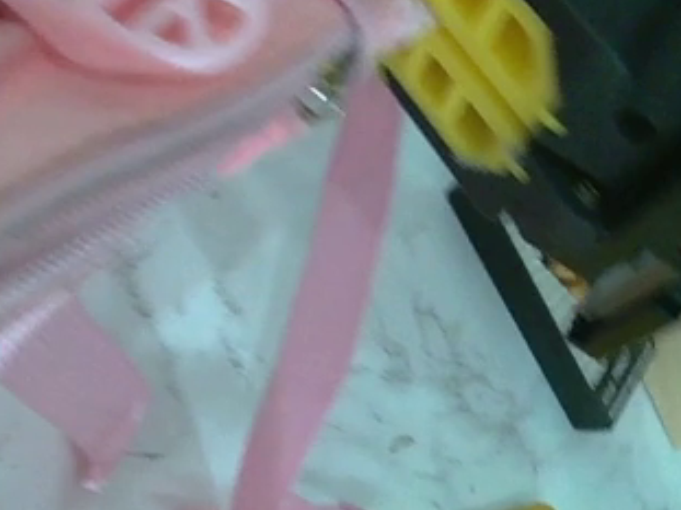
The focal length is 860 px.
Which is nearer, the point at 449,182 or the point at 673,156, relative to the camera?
the point at 673,156

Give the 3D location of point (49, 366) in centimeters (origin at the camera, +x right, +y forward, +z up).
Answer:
(-8.8, 24.9, -3.4)

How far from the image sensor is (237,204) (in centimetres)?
30.9

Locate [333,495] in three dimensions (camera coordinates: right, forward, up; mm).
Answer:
(-3, 319, -91)

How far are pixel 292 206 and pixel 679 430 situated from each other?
0.285 meters

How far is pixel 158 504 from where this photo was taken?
267mm

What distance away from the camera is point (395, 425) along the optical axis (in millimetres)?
348

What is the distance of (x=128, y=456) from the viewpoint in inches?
10.34

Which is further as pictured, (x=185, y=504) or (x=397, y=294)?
(x=397, y=294)

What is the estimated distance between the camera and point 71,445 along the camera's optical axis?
250mm

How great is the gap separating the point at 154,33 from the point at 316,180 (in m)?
0.213

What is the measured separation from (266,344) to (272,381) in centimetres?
1.5

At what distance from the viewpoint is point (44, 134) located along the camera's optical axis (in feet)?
0.403

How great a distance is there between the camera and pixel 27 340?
0.245 m

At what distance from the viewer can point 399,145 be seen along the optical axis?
36.9cm

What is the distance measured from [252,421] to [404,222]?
0.119 m

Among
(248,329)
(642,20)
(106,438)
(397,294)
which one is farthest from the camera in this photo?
(397,294)

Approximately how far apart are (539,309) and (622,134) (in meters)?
0.279

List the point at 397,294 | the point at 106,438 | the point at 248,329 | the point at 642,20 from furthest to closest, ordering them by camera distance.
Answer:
the point at 397,294 → the point at 248,329 → the point at 106,438 → the point at 642,20

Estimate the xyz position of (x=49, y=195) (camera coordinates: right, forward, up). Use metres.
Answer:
(-0.042, 0.121, 0.009)

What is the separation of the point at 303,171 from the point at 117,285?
0.312 ft

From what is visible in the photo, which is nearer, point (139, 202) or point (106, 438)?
point (139, 202)

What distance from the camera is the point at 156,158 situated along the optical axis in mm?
127
